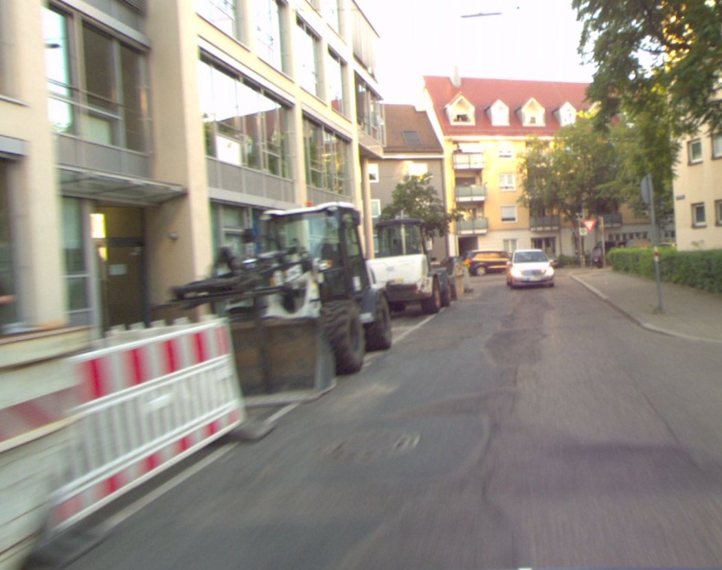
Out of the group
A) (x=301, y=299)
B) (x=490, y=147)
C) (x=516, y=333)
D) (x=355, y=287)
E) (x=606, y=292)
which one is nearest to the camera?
(x=301, y=299)

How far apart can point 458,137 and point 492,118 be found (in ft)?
14.5

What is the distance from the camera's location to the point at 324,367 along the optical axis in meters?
7.84

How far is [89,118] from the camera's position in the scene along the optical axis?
14980 mm

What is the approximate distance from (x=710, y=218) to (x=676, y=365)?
19065 millimetres

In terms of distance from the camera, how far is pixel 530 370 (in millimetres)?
8277

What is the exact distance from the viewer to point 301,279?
9398mm

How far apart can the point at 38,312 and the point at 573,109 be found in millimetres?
53629

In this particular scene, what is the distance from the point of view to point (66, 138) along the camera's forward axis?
43.1 ft

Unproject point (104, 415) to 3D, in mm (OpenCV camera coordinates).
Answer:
(-1544, 831, 4685)

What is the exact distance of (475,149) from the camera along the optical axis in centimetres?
5256

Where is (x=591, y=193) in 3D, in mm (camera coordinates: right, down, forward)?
(19577, -7682, 49525)

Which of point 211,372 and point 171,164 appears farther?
point 171,164

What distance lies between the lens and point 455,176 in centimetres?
5340

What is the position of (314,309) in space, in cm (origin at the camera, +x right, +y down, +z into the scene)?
(-51, 34, 938)

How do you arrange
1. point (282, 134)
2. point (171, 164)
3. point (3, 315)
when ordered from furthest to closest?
point (282, 134), point (171, 164), point (3, 315)

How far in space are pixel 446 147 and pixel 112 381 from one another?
50806mm

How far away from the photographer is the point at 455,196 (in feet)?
175

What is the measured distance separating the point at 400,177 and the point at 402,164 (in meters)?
1.13

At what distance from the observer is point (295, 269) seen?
9655mm

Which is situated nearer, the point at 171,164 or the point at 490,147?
the point at 171,164

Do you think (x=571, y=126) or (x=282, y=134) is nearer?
(x=282, y=134)

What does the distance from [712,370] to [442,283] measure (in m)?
11.6
